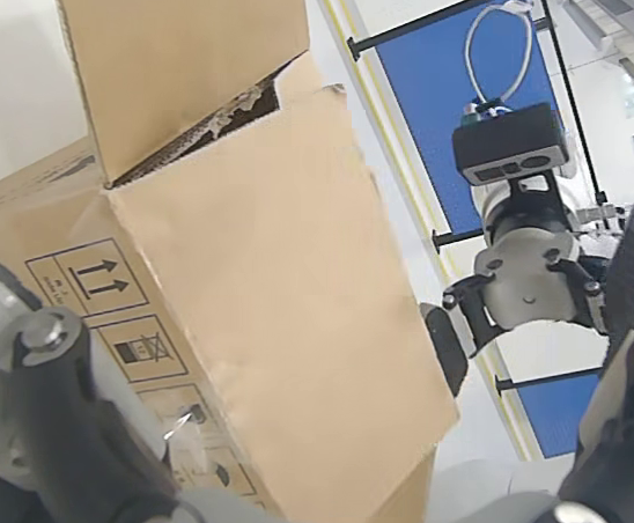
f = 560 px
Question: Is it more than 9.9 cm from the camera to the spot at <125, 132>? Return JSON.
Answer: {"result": true}

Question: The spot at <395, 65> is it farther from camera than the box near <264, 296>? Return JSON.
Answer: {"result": true}

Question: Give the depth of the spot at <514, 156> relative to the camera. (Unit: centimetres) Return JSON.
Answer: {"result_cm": 31.9}

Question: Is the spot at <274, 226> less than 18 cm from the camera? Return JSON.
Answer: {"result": false}

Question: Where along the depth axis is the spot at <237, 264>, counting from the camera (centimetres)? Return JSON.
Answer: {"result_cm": 26.2}

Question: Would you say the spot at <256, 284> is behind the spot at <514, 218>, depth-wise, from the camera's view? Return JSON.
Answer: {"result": false}

